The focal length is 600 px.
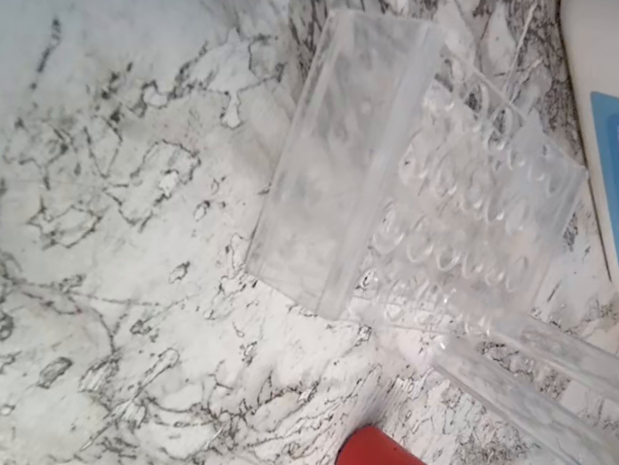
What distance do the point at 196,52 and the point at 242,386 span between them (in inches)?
3.98

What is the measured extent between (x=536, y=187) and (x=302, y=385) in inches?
6.28

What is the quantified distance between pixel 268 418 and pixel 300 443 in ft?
0.09

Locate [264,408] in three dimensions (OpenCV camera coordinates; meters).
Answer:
(-0.016, 0.060, 0.208)

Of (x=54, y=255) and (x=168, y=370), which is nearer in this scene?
(x=54, y=255)

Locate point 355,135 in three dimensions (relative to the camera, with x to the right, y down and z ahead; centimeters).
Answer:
(1.2, -2.3, 15.9)

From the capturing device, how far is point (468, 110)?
0.781 ft

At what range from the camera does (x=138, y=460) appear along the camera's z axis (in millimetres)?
174

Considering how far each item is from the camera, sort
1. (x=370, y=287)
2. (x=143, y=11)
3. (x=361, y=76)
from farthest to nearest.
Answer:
(x=370, y=287) → (x=361, y=76) → (x=143, y=11)

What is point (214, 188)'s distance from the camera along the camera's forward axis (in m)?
0.17

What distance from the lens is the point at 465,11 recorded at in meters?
0.22

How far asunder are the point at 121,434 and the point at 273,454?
0.07m

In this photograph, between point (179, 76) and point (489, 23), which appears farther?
point (489, 23)

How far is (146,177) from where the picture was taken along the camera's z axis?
0.490ft

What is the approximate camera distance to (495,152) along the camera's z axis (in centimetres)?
26.3

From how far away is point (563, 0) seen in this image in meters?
0.25

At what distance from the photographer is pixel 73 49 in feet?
0.42

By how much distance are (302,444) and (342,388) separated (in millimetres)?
26

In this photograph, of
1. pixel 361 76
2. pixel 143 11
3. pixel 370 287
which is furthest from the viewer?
pixel 370 287

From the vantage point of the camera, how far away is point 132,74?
139 mm

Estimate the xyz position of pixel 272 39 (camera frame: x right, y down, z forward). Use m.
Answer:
(-0.010, -0.047, 0.165)

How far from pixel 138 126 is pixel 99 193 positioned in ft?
0.06

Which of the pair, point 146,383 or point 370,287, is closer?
point 146,383
